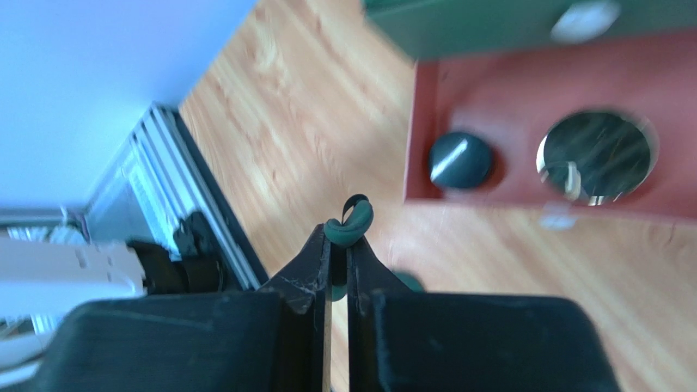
Imagine a barrier running down the left edge of the frame. Which would be nearer to it sideways, the gold-rimmed jar at 596,155 or the dark round jar at 460,161?
the dark round jar
Horizontally speaking, is the gold-rimmed jar at 596,155 between the dark round jar at 460,161 and the right edge of the image?
yes
